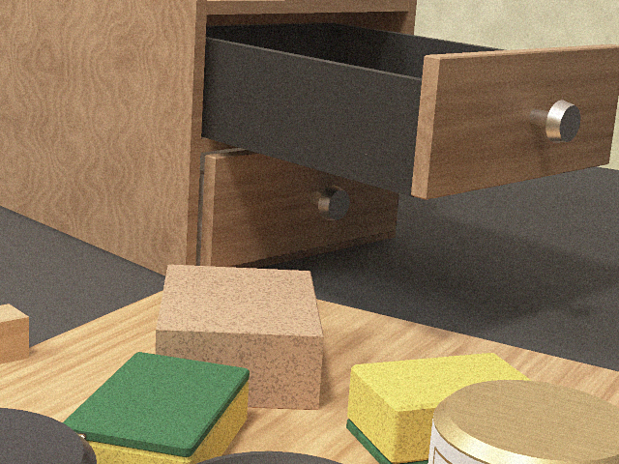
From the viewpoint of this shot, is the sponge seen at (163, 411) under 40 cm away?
no

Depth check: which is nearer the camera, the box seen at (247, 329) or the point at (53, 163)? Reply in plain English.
The box seen at (247, 329) sits closer.

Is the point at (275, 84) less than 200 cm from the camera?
yes

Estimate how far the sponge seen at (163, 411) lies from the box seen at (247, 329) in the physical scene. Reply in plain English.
Around 9.2 cm, point to point.

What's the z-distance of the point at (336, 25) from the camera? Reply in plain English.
Estimated at 100.4 cm.

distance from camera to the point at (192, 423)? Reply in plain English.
I'd say 56.0 cm.

